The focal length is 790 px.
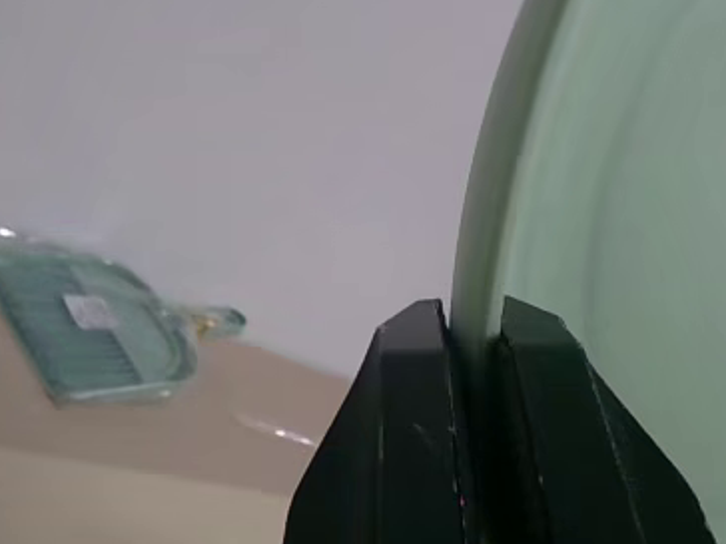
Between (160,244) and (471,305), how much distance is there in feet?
1.851

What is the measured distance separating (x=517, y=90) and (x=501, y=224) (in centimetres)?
1.4

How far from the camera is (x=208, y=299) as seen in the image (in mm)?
674

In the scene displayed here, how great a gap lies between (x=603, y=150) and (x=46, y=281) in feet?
1.591

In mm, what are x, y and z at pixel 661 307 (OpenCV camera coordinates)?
(49, 6, 127)

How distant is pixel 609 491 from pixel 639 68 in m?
0.071

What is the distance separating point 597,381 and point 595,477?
11 mm

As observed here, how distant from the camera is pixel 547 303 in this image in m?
0.113

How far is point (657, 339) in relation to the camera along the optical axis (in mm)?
128

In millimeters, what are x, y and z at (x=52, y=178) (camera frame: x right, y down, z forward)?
(-211, -64, 540)

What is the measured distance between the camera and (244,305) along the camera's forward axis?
0.698m

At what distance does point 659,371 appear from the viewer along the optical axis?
0.426ft

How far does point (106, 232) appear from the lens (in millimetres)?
587

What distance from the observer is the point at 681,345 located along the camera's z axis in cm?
13.2

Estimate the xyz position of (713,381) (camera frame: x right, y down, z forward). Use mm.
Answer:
(62, 20, 138)

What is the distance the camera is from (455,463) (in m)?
0.067

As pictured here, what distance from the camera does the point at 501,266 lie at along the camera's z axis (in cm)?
8.1
